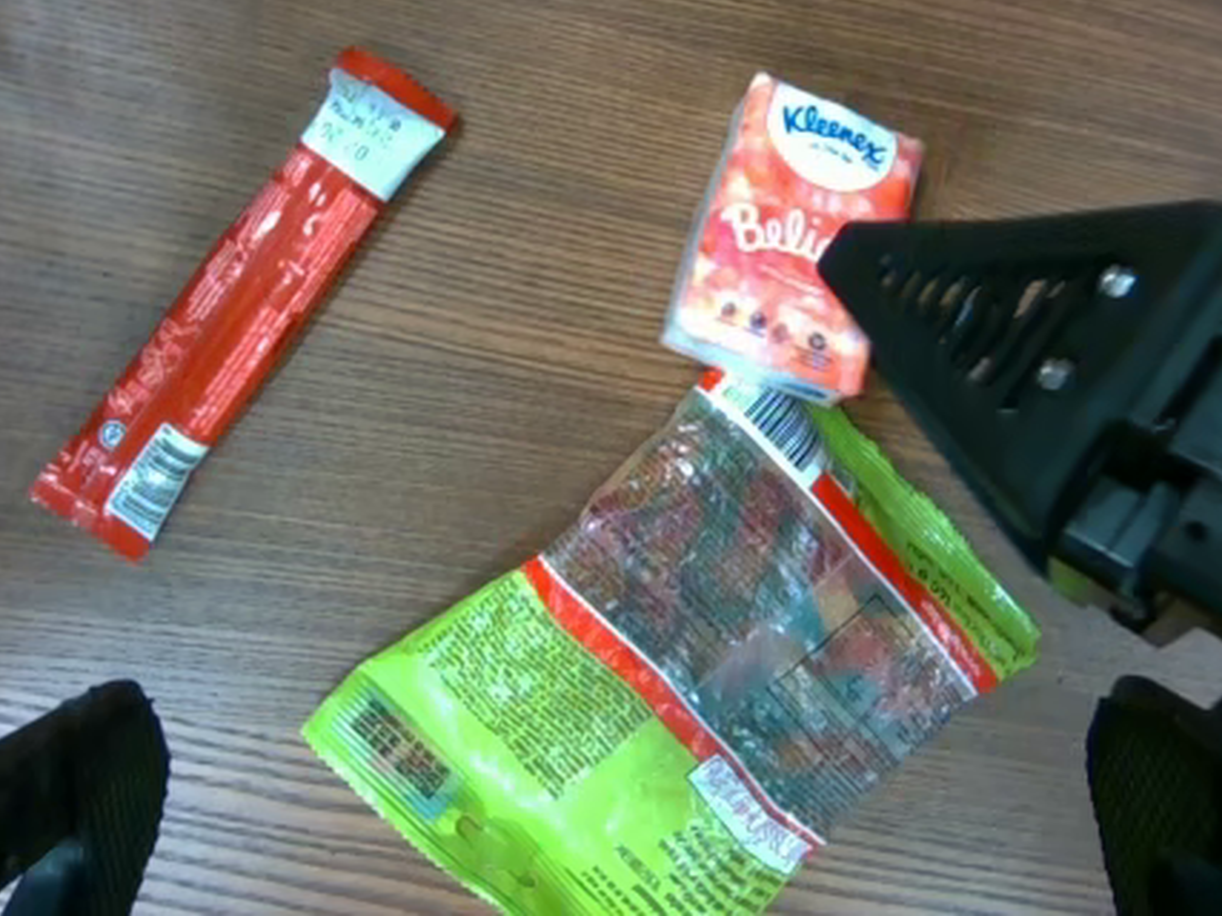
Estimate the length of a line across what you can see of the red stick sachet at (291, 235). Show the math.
Physical size: about 15.1 cm
Edge pixels: (84, 524), (405, 78)
Size in pixels = sqrt((405 - 84)^2 + (524 - 78)^2) = 550 px
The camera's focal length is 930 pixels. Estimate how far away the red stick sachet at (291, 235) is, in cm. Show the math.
Distance = focal length * physical size / size in pixels = 930 * 15.1 / 550 = 25.5 cm
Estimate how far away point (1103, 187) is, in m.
0.284
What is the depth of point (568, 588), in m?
0.260
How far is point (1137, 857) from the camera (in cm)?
8.7
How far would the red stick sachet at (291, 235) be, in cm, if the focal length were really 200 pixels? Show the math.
Distance = focal length * physical size / size in pixels = 200 * 15.1 / 550 = 5.5 cm
